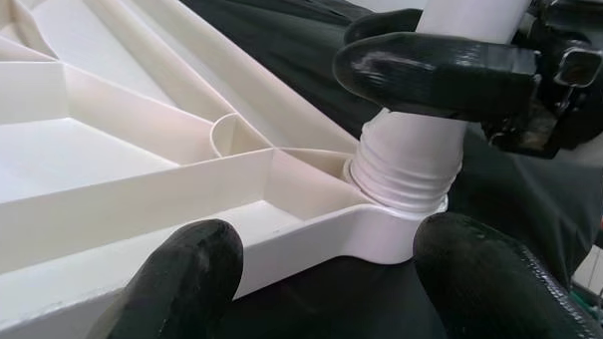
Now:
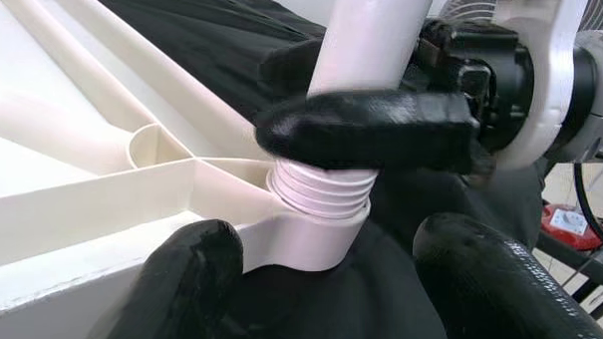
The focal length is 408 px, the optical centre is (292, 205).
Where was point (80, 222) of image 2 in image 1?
[168, 208]
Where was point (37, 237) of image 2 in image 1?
[131, 222]
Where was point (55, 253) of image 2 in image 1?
[146, 237]
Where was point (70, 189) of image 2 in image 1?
[160, 177]
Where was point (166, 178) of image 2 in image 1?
[246, 168]
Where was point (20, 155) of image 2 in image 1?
[107, 143]
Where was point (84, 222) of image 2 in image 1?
[171, 209]
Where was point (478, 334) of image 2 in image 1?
on the gripper
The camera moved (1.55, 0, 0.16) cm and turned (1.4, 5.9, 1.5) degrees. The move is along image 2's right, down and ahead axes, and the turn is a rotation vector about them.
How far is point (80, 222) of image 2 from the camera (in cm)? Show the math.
Same point in image 1: (168, 208)
Lens distortion: small
Without the rotation = (168, 208) rotated by (-1.4, -5.9, -1.5) degrees = (121, 222)
Parallax in x = 121 - 80 = 41 px
Pixels from centre = 121 - 292 = -171 px
Depth = (focal length · move right - pixels from centre · move ahead) / parallax = (408 · 1.55 - (-171) · 0.16) / 41 = (632.4 - (-27.36)) / 41 = 659.76 / 41 = 16.1 cm
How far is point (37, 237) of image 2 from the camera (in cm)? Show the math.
Same point in image 1: (131, 222)
Lens distortion: small
Without the rotation = (131, 222) rotated by (-1.4, -5.9, -1.5) degrees = (81, 238)
Parallax in x = 81 - 37 = 44 px
Pixels from centre = 81 - 292 = -211 px
Depth = (focal length · move right - pixels from centre · move ahead) / parallax = (408 · 1.55 - (-211) · 0.16) / 44 = (632.4 - (-33.76)) / 44 = 666.16 / 44 = 15.1 cm
